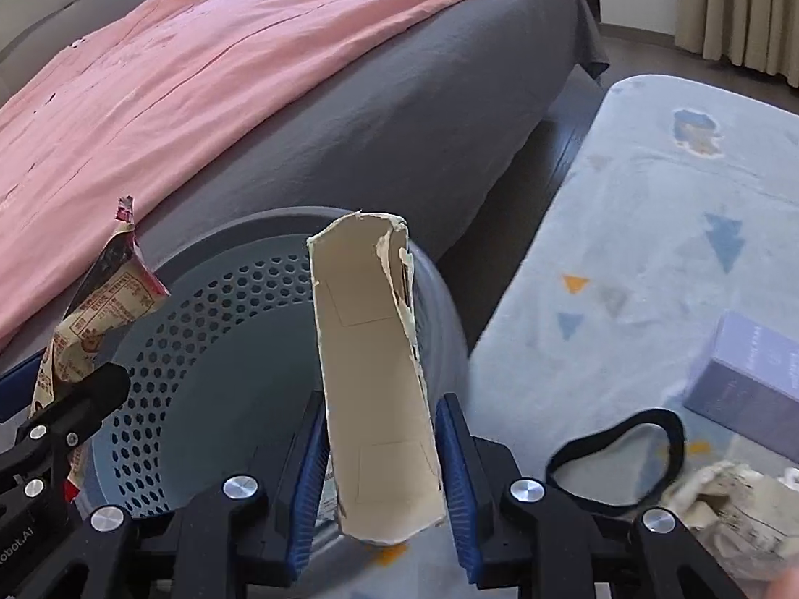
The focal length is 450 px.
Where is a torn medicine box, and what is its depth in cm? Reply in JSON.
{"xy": [375, 375], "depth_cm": 10.7}
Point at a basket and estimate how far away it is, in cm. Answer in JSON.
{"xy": [210, 317], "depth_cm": 35.7}
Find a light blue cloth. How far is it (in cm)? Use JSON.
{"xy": [745, 215], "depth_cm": 23.9}
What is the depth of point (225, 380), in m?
0.382
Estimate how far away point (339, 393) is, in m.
0.108
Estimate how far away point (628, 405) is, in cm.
18.7
